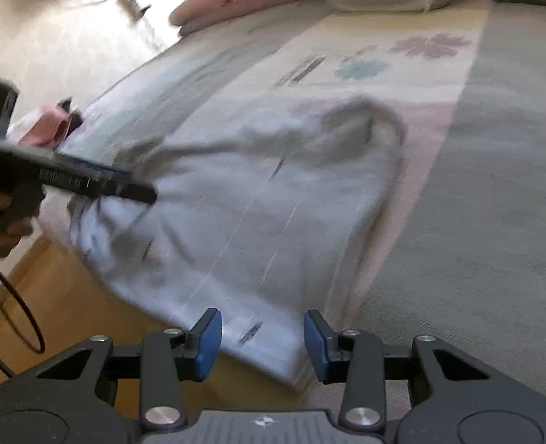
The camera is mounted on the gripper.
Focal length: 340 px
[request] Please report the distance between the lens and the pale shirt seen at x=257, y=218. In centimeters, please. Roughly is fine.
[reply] 24 centimeters from the camera.
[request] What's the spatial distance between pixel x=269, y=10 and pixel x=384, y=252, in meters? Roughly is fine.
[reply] My estimate is 1.03 meters.
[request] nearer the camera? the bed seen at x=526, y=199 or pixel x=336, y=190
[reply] That's the bed seen at x=526, y=199.
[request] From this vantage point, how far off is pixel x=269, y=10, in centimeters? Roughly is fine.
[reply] 93 centimeters or so.
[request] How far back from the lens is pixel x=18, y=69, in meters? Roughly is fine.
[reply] The depth is 1.21 meters.
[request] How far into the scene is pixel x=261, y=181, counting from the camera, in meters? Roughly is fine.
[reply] Close to 0.26 meters.
